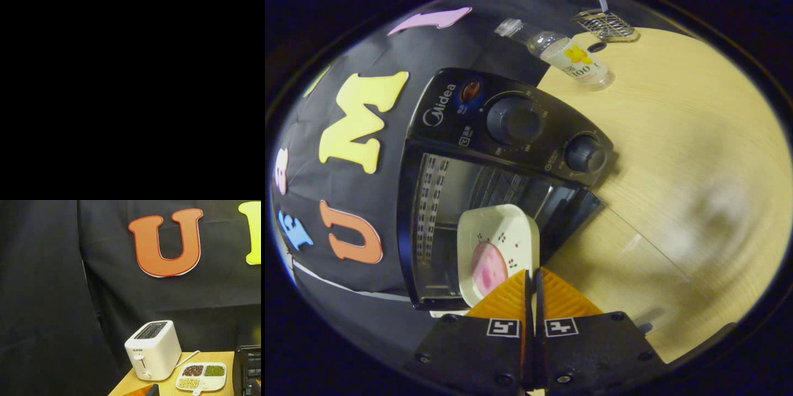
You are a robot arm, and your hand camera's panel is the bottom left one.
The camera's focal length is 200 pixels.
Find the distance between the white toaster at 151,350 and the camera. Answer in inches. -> Approx. 20.8 in
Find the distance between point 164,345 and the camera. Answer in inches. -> Approx. 22.0 in
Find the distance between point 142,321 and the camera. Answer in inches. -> Approx. 32.4 in
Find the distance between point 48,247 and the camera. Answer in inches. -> Approx. 26.8 in
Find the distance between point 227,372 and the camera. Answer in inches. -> Approx. 19.7 in
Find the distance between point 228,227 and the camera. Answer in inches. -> Approx. 24.2 in
